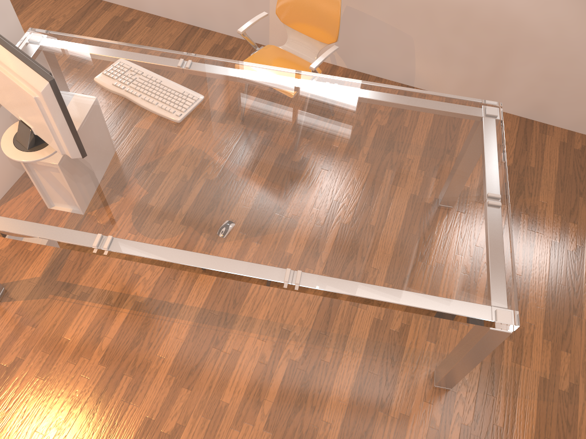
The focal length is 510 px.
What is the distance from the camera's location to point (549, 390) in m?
2.32

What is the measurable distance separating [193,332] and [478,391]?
1335 mm

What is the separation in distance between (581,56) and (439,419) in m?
2.16

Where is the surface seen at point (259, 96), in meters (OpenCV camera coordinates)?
(-0.15, -0.54, 2.23)

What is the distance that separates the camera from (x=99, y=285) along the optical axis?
250 centimetres

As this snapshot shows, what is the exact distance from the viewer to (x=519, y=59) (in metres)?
3.03

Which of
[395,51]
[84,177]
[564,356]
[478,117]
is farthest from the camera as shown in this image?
[395,51]

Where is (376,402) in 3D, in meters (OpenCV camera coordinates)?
(0.37, 0.81, 2.25)

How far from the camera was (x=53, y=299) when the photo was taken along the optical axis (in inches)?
96.4

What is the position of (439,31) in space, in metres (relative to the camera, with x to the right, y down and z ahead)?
(0.89, -1.14, 3.07)

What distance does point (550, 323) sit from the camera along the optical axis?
8.23 feet

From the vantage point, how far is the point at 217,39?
11.9 ft

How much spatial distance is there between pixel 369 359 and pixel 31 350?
155cm

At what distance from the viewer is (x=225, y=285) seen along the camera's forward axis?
254cm

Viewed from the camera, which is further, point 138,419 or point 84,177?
point 138,419

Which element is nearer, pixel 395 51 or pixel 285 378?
pixel 285 378

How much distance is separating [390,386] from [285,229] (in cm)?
97

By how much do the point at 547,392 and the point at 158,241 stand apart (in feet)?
6.09

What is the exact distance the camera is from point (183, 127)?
2106 millimetres

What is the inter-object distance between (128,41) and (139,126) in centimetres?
177

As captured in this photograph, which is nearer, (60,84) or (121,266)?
(60,84)

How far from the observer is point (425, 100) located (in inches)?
89.4

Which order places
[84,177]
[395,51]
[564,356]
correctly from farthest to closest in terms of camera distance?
[395,51], [564,356], [84,177]
